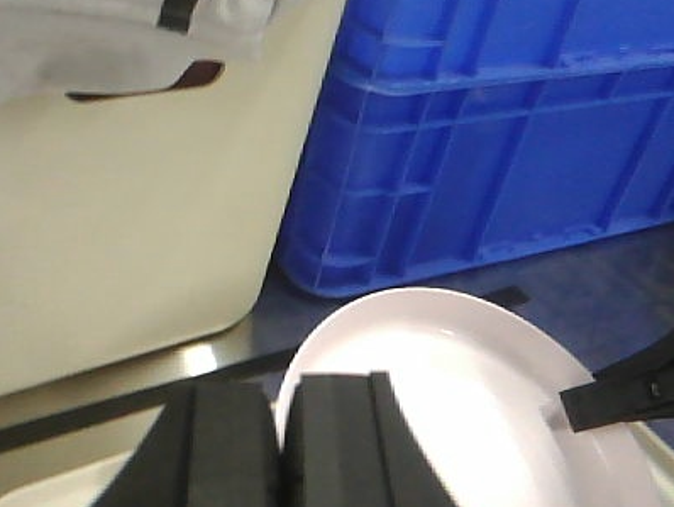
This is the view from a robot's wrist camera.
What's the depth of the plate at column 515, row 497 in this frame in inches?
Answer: 16
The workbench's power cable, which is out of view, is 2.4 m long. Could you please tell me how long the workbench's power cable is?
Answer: The workbench's power cable is 2.4 m long.
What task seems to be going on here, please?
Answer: A robot seems to be handling a pale, rounded dish with its grippers.
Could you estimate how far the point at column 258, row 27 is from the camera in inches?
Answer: 11
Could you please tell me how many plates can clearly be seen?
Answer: One plate
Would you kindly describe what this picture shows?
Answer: Black gripper parts are close to a pinkish-white dish, with blue plastic crates and a cream-coloured surface with crinkled plastic behind it.
